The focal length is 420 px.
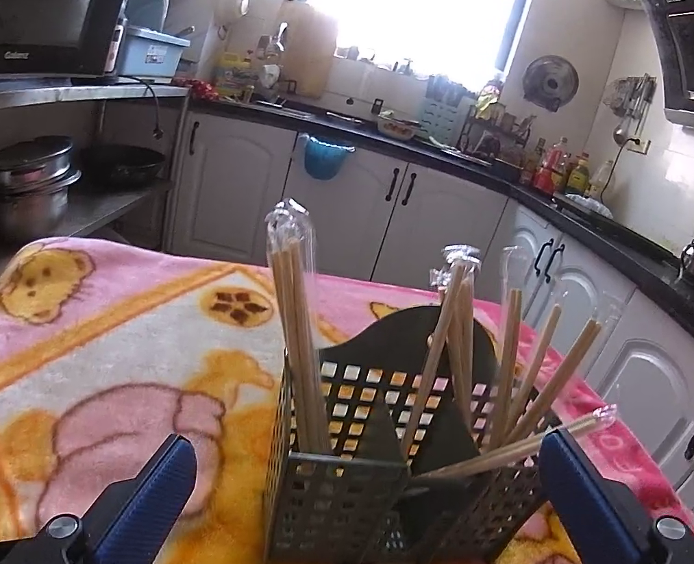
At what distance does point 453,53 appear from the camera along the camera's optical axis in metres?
1.894

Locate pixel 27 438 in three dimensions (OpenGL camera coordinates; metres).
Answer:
(-0.245, -0.109, -0.236)

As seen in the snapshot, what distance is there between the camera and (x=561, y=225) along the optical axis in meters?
1.127

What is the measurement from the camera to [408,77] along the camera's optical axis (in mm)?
1882

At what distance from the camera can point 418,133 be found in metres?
1.940

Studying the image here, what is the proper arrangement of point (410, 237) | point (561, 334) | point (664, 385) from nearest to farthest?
point (664, 385), point (561, 334), point (410, 237)

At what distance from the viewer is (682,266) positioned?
969 millimetres

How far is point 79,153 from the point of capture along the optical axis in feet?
3.990

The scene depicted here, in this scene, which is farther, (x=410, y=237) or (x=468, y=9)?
(x=468, y=9)

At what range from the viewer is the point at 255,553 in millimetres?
224

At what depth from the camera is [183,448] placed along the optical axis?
0.100 m

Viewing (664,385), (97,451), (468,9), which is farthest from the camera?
(468,9)

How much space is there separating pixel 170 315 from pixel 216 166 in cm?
118.5

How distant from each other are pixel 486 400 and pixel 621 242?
1.005 m

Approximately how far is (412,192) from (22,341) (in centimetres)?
138.6

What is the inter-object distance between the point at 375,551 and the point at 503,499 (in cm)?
8.8

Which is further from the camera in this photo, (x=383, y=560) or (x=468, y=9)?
(x=468, y=9)

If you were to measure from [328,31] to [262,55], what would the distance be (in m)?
0.427

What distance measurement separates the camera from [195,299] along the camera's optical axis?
48.5cm

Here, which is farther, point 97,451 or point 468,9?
point 468,9

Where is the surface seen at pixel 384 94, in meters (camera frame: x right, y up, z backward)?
(0.175, 0.914, -1.913)

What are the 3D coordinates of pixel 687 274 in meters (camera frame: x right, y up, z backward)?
(1.007, 0.054, -0.957)

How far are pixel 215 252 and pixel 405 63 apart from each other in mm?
1269
